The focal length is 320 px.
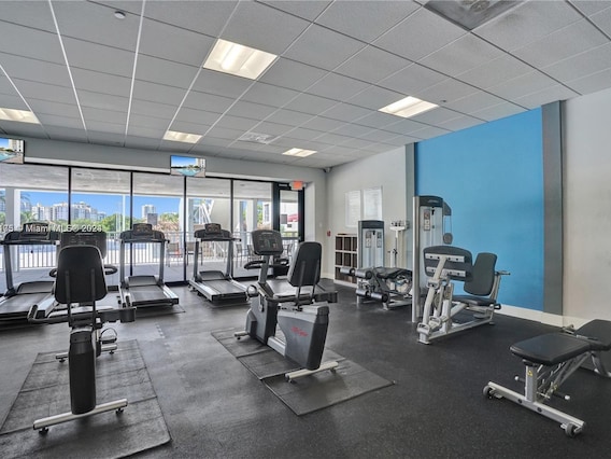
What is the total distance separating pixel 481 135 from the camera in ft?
18.0

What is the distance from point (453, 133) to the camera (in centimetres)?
590

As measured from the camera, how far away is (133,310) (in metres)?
2.78

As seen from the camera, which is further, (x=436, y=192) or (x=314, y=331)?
(x=436, y=192)

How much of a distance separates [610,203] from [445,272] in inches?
88.9

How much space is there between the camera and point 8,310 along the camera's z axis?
4509mm

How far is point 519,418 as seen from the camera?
7.50 ft

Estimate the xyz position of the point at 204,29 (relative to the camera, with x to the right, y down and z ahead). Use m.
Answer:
(-0.87, -1.74, 2.83)

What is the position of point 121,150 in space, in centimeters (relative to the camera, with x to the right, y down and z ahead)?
(-380, -163, 671)

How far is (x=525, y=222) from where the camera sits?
16.0 feet

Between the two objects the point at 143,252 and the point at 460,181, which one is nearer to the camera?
the point at 460,181

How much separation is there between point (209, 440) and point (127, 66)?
11.7ft

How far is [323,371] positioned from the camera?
9.95 ft

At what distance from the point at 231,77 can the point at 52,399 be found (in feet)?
11.4

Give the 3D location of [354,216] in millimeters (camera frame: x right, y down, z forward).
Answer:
(1257, -344, 8245)

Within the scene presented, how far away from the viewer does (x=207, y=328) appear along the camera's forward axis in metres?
4.44

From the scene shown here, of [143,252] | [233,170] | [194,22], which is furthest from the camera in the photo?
[143,252]

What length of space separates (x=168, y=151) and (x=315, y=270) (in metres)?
5.41

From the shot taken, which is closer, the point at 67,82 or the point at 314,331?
the point at 314,331

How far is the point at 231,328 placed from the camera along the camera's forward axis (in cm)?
443

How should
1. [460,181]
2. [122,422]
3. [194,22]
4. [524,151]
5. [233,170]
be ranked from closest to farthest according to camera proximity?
[122,422]
[194,22]
[524,151]
[460,181]
[233,170]

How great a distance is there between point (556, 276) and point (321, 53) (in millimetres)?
4304

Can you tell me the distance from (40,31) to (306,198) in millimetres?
7130
